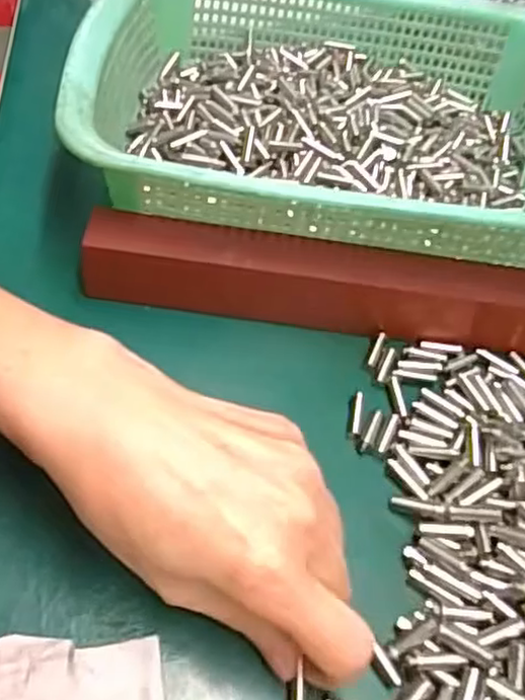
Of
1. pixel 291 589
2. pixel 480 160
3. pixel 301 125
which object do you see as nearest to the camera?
pixel 291 589

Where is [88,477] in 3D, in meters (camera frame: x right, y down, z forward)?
(-0.054, 0.039, 0.217)

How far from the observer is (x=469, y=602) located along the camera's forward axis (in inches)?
10.37

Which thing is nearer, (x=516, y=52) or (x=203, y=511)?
(x=203, y=511)

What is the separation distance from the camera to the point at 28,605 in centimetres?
25.0

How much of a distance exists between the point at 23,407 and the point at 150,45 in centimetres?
28.3

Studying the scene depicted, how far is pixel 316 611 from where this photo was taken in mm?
211

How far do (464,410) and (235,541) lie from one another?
150 millimetres

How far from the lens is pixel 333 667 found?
8.40 inches

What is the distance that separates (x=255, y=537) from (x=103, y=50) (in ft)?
0.82

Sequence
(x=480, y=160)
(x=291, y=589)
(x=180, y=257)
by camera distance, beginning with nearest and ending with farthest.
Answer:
(x=291, y=589), (x=180, y=257), (x=480, y=160)

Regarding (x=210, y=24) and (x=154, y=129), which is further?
(x=210, y=24)

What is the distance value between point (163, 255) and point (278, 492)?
0.13 metres

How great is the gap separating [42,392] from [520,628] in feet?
0.60

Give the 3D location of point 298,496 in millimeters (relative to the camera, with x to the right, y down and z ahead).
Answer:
(11, 45, 222)

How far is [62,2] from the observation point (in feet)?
1.55

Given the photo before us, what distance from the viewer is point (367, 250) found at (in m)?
0.32

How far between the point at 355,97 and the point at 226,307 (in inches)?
6.78

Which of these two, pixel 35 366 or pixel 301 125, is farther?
pixel 301 125

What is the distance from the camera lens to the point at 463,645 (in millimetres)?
250

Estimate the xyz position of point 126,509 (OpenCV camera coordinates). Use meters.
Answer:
(-0.042, 0.047, 0.216)

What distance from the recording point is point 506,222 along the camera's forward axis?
0.947 ft

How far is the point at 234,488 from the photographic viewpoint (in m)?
0.22
